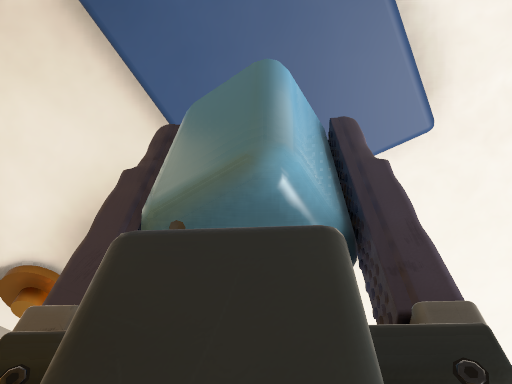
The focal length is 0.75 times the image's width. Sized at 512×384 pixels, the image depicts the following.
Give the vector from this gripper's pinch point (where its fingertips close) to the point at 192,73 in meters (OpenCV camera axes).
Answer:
(-0.055, -0.079, 0.166)

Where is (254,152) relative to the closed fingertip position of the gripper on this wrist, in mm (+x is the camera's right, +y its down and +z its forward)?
(-1, 14, -76)

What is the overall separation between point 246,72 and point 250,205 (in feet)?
0.241

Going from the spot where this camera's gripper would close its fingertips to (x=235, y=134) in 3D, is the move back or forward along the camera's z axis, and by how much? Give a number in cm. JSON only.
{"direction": "back", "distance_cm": 6.4}

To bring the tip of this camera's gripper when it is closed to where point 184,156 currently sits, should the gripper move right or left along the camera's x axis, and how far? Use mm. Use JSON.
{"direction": "left", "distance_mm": 22}

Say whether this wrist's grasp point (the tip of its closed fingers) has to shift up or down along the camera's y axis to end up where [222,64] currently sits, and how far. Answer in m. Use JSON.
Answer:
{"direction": "up", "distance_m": 0.085}

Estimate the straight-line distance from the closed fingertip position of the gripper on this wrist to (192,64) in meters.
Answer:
0.190

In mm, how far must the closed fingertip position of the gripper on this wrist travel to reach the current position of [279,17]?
182

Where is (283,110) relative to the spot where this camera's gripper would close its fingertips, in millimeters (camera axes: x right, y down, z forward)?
(7, 0, -56)

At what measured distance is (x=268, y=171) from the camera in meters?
0.089

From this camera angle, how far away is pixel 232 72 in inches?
13.06

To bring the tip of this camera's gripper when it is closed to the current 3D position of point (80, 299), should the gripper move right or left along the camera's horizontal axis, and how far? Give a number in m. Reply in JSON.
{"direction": "left", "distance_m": 0.038}

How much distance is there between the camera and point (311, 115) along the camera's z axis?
150 millimetres

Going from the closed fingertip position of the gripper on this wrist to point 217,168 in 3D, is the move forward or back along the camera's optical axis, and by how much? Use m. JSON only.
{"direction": "back", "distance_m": 0.072}

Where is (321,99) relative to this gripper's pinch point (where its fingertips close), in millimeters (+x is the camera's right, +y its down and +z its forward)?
(58, -59, 177)

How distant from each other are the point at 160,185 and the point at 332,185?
0.050 m

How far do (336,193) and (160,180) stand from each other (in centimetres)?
5.2

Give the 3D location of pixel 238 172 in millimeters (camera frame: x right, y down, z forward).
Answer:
(-4, -5, 91)

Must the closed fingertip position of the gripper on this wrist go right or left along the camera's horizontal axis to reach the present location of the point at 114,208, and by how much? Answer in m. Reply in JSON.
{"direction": "left", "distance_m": 0.041}

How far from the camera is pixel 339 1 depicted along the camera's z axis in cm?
30.0
